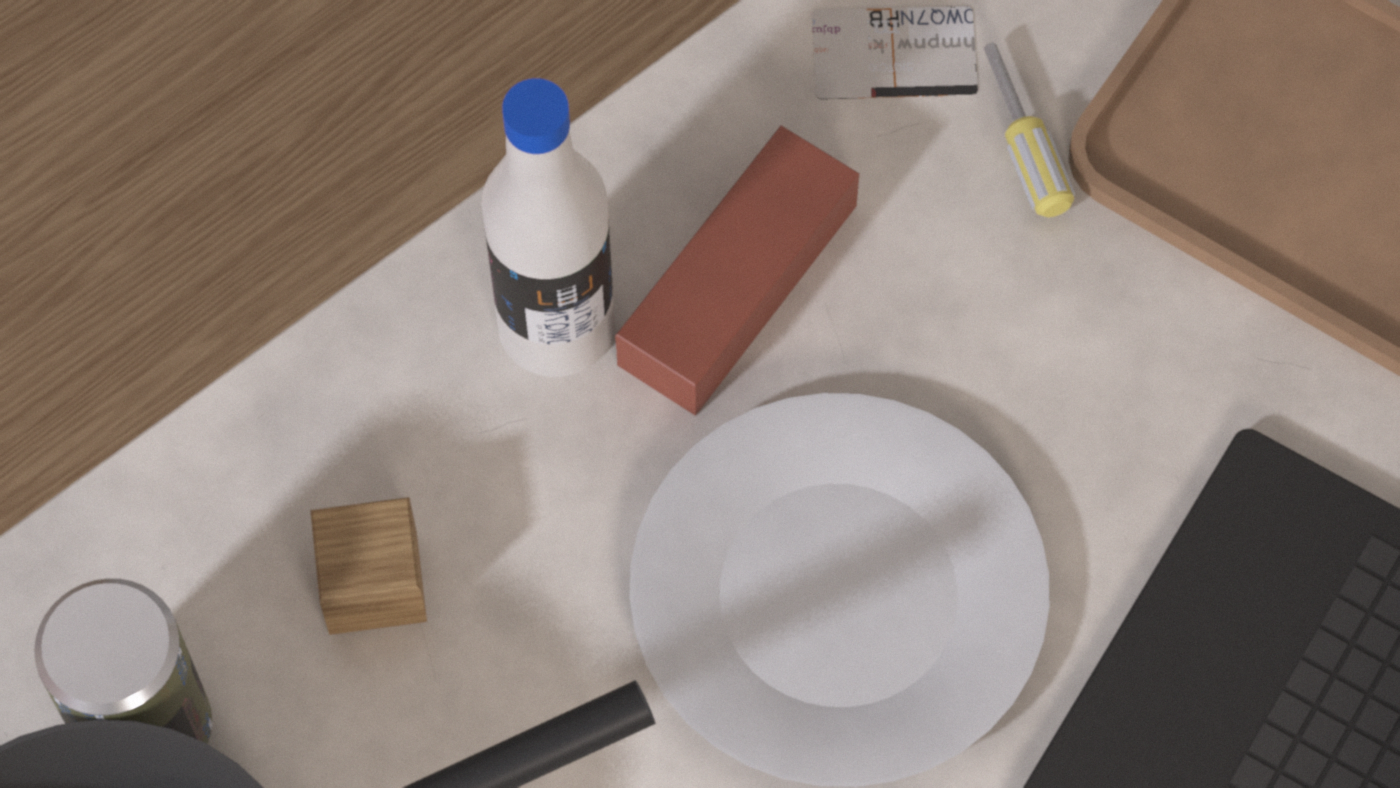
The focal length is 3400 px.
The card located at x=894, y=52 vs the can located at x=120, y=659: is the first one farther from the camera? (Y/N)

Y

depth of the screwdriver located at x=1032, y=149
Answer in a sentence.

Looking through the camera, the screwdriver located at x=1032, y=149 is about 1.76 meters away.

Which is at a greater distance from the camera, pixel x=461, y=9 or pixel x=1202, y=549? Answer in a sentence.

Of pixel x=461, y=9 and pixel x=1202, y=549, the more remote from the camera is pixel x=461, y=9.

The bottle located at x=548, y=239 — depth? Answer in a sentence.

The bottle located at x=548, y=239 lies at roughly 1.60 meters from the camera.

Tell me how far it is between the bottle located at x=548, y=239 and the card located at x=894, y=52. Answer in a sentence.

The 3D distance between the bottle located at x=548, y=239 and the card located at x=894, y=52 comes to 0.29 meters.

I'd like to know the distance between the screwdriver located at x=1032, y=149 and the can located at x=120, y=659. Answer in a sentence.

Measured in 3D, the distance from the screwdriver located at x=1032, y=149 to the can located at x=120, y=659 is 0.55 meters.

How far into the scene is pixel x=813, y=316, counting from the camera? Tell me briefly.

The scene depth at pixel x=813, y=316 is 1.75 meters.

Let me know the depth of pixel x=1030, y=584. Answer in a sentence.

Judging by eye, pixel x=1030, y=584 is 1.67 meters from the camera.

